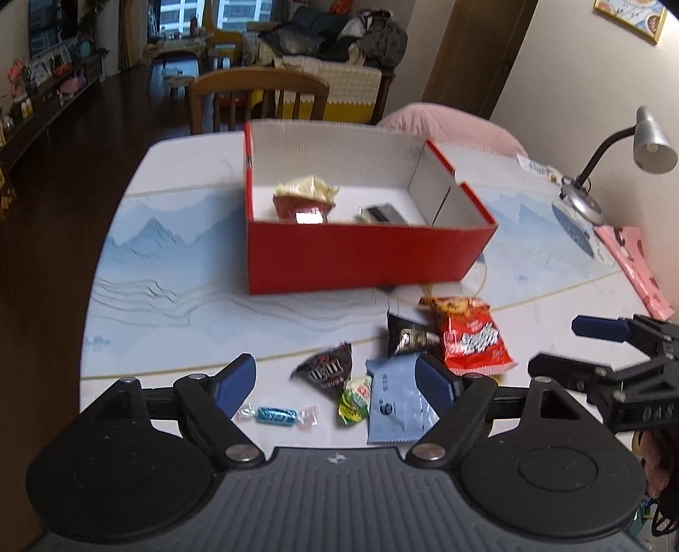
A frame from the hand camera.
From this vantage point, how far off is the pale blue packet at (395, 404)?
approx. 26.7 centimetres
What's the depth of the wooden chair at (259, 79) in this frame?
approx. 82.3 centimetres
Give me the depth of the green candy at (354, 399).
approx. 26.9 centimetres
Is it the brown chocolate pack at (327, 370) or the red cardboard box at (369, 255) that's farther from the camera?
the red cardboard box
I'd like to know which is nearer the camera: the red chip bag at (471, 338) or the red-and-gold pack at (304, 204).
the red chip bag
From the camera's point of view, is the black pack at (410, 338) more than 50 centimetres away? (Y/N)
N
